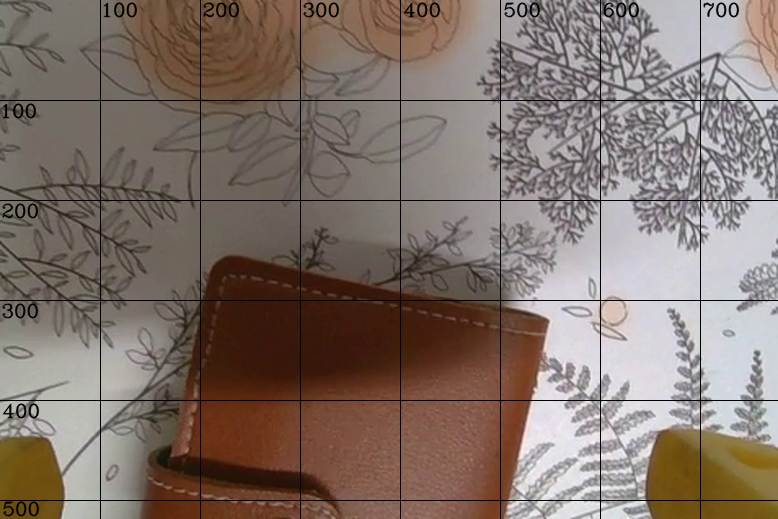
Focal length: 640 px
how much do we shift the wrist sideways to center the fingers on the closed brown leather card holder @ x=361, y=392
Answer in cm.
right by 0.2 centimeters

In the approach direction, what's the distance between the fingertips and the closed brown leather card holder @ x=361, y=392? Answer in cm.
roughly 3.2 centimeters

